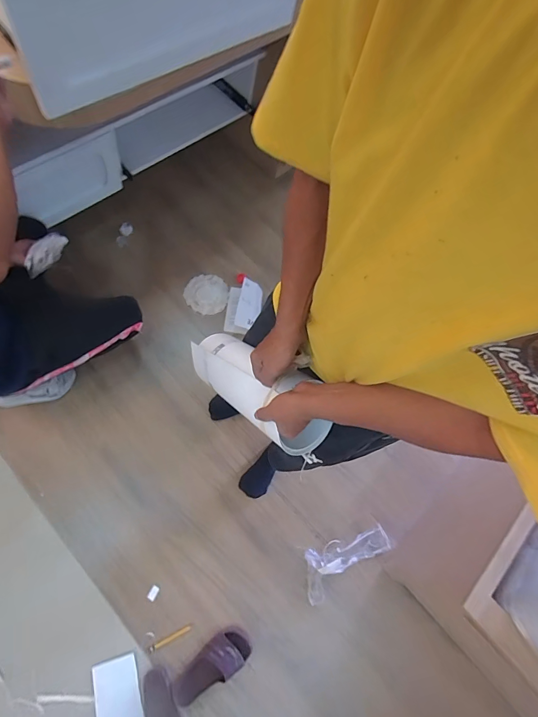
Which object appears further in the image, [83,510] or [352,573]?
[352,573]

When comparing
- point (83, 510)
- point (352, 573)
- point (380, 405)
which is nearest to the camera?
point (380, 405)

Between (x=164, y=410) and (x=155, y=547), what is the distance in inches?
16.93

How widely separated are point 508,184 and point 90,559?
4.253ft

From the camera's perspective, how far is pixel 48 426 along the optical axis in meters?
1.107

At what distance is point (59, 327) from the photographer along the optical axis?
2.916 feet

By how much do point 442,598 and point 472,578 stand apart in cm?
10.1

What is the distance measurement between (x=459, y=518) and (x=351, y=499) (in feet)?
1.099

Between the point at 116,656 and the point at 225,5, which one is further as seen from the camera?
the point at 116,656

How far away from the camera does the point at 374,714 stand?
1.129 m

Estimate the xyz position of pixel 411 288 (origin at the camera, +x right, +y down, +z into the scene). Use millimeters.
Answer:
(98, -52, 258)

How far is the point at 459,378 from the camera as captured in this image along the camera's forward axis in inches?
12.44

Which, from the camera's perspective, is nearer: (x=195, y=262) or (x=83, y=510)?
(x=83, y=510)

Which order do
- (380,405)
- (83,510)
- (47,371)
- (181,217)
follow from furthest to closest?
1. (181,217)
2. (83,510)
3. (47,371)
4. (380,405)

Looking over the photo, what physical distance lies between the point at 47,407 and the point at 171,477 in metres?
0.484

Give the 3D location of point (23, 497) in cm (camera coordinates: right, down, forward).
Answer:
(-80.4, 44.4, 107.2)

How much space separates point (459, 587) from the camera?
1.101 m

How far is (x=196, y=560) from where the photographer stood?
1.130 metres

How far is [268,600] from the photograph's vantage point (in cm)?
115.0

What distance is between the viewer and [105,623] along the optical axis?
1.013 meters

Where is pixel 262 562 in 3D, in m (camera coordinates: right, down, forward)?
(-0.037, 0.656, 1.175)

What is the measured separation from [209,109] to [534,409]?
4.879 feet

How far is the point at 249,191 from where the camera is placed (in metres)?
1.593
